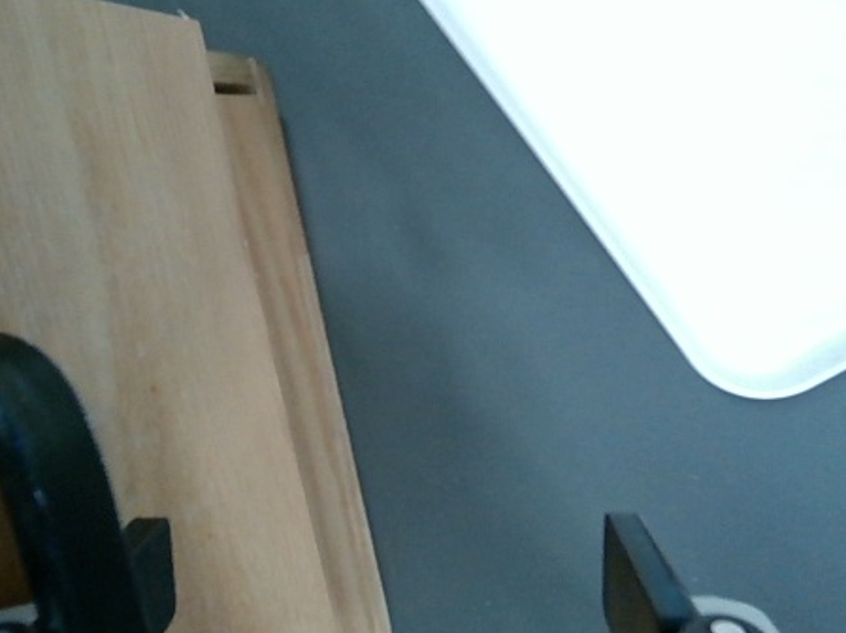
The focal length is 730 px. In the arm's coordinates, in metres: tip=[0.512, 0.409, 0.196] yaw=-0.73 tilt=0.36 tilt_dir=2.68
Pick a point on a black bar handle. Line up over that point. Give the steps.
Black bar handle: at (14, 451)
Where the gripper would land: (560, 294)
Offset right in the picture ≈ -0.027 m
Offset up in the picture ≈ 0.042 m (measured parallel to the ground, though from here the point appears below the landing spot)
Picture right, in the arm's axes = (cos(yaw), sin(yaw)) = (cos(-0.73), sin(-0.73)) = (0.745, -0.667)
Picture up, in the arm's axes = (-sin(yaw), cos(yaw)) = (0.667, 0.745)
Move = offset right × picture right + offset up × picture up = -0.027 × (0.745, -0.667) + 0.042 × (0.667, 0.745) = (0.008, 0.049) m
Target = tip + move = (0.512, 0.409) + (0.008, 0.049) = (0.520, 0.458) m
Length of the move = √(0.008² + 0.049²) = 0.050 m
Lined up before moving (within 0.02 m)? 0.050 ≥ 0.02, so no
